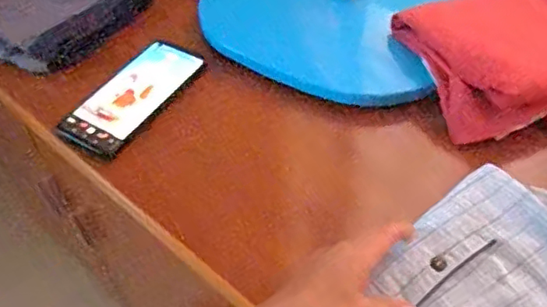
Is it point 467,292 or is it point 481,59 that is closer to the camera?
point 467,292

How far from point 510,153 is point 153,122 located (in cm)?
35.2

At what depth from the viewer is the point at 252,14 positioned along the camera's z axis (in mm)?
686

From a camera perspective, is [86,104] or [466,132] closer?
[466,132]

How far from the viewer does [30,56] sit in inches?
24.78

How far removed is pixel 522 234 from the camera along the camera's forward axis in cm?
43.4

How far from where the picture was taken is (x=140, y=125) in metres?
0.559

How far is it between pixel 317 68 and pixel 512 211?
1.090ft

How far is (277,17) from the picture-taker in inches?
27.56

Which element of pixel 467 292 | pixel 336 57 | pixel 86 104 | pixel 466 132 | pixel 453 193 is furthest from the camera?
pixel 336 57

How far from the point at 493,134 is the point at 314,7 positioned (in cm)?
29.7

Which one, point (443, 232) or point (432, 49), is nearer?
point (443, 232)

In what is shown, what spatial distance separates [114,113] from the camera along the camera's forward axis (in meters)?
0.565

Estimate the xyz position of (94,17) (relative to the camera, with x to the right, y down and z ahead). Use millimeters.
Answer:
(-214, -163, 683)

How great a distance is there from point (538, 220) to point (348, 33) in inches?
14.45

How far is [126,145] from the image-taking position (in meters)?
0.547

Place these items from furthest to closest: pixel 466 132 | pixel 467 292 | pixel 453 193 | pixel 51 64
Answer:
1. pixel 51 64
2. pixel 466 132
3. pixel 453 193
4. pixel 467 292

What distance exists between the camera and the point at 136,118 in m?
0.565

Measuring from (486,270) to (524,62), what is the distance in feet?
0.686

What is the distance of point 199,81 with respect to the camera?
0.595m

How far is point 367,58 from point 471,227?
33.3 centimetres

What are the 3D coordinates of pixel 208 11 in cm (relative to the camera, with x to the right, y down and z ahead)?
(-7.5, -16.3, 65.5)

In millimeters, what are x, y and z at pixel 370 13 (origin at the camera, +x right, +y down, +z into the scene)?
(122, -176, 718)
